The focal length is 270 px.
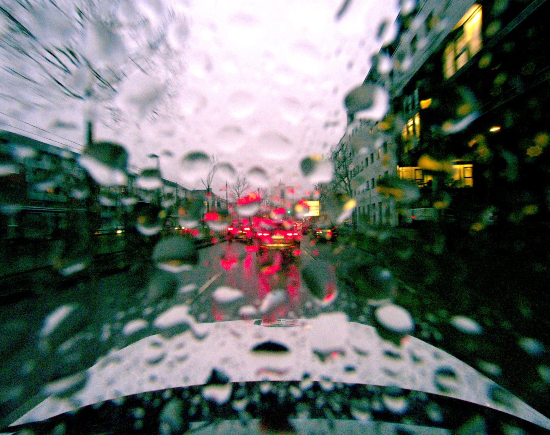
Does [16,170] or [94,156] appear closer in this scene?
[94,156]

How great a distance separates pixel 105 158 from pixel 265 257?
6.87 m

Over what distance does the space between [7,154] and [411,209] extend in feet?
180

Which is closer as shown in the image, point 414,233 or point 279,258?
point 279,258

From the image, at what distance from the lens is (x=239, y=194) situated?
34523 mm

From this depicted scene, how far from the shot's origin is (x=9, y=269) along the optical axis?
6.02m

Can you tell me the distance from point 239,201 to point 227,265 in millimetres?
25770

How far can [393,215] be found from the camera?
30.3m

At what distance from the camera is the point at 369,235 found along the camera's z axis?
1880cm

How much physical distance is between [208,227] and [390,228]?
721 inches

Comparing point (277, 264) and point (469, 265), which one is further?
point (277, 264)

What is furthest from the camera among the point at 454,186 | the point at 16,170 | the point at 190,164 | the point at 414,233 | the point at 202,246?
the point at 16,170

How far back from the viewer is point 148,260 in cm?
1061

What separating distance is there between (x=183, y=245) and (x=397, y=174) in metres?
24.6

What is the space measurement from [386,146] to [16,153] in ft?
178

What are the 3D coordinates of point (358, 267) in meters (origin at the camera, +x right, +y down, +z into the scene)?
(2.49, 1.47, 8.03)

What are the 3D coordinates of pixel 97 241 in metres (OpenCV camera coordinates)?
(-5.87, 0.78, 8.87)

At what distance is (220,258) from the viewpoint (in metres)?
11.6

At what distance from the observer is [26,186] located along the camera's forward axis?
1700 inches

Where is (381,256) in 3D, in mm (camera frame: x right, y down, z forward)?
(4061, 1448, 10283)

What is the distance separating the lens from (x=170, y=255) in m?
12.5

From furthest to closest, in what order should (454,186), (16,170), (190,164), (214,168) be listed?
(16,170) → (454,186) → (214,168) → (190,164)

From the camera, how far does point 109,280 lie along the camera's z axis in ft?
23.6
